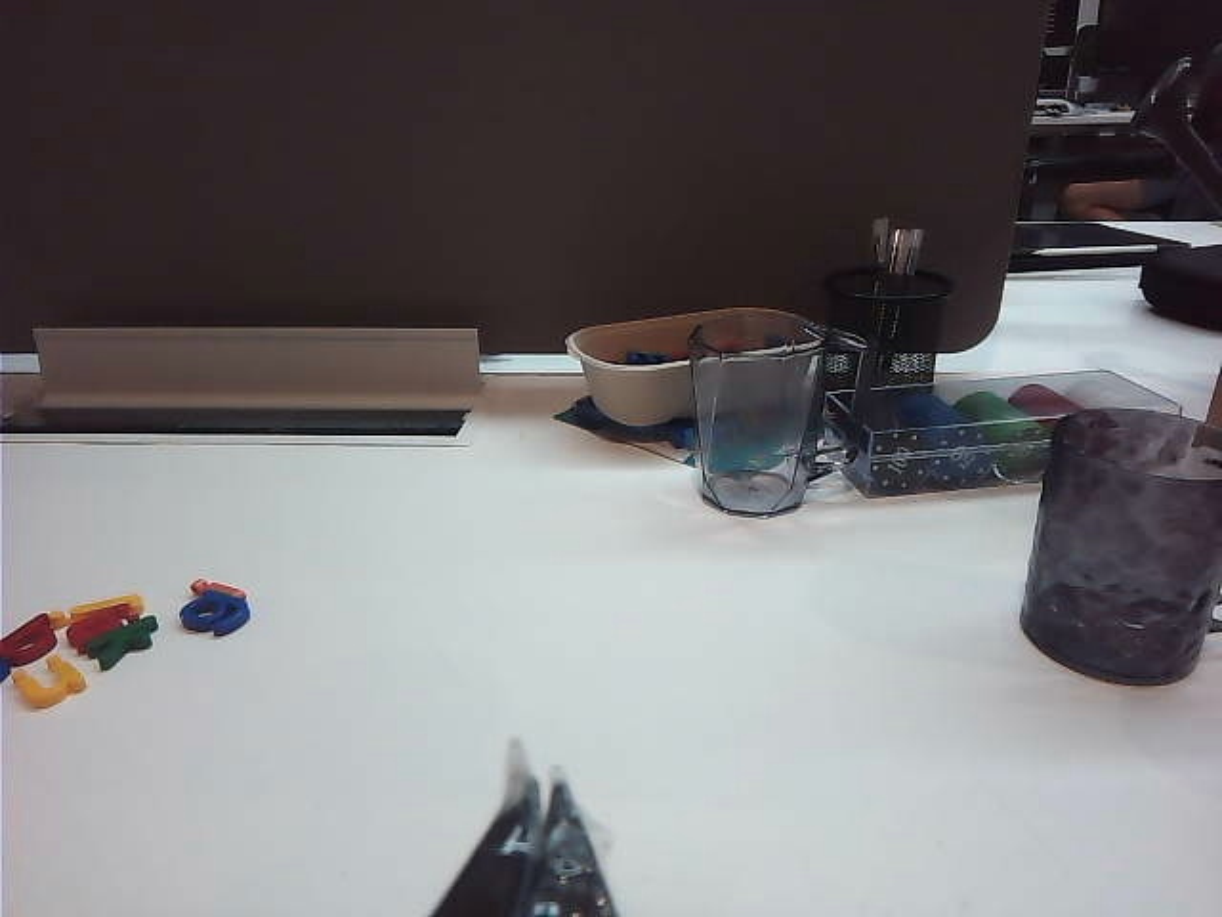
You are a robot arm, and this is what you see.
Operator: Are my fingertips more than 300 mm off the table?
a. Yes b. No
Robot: b. No
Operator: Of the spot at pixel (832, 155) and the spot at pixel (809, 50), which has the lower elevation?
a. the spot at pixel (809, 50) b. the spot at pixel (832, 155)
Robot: b. the spot at pixel (832, 155)
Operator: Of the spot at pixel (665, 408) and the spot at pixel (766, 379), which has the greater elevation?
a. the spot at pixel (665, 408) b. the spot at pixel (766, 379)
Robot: b. the spot at pixel (766, 379)
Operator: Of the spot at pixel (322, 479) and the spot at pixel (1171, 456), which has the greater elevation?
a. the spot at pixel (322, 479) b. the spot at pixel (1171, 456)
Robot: b. the spot at pixel (1171, 456)
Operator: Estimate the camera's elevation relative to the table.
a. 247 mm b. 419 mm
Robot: a. 247 mm
